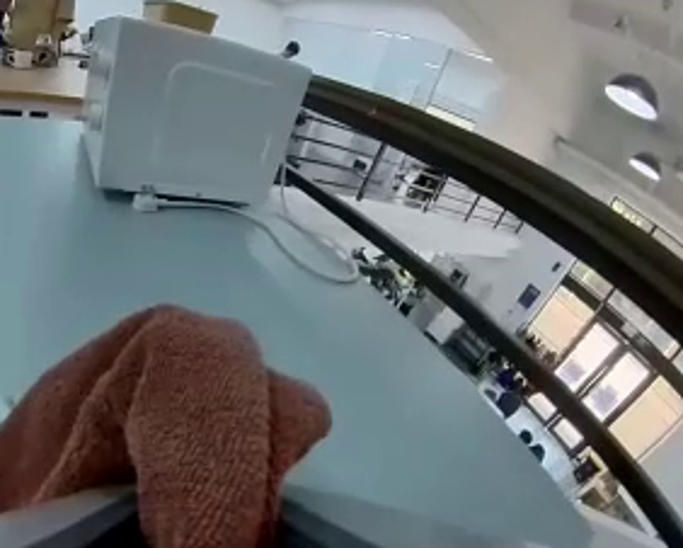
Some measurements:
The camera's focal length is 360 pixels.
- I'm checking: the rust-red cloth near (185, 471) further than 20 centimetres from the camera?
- no
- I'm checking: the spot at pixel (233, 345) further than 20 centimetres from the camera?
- no
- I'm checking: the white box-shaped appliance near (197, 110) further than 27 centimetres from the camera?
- yes
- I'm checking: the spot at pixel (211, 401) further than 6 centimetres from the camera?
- yes
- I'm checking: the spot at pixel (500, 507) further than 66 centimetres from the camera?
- no
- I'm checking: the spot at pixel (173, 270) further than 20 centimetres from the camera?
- yes
